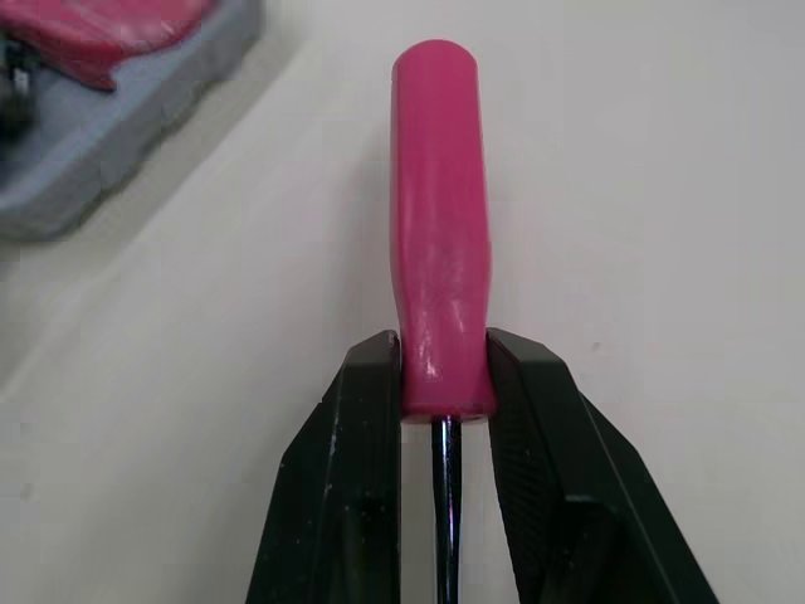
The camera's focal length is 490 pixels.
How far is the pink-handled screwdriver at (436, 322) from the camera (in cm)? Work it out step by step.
Actual size ≈ 1.6 cm
Opposite edges: (400, 323), (484, 321)
Apparent size = √((484 − 400)² + (323 − 321)²) = 84 px
Distance from the camera = focal length × actual size / apparent size = 490 × 1.6 / 84 = 9.3 cm
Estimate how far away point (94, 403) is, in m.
0.120
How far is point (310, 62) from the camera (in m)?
0.172
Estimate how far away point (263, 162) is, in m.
0.154
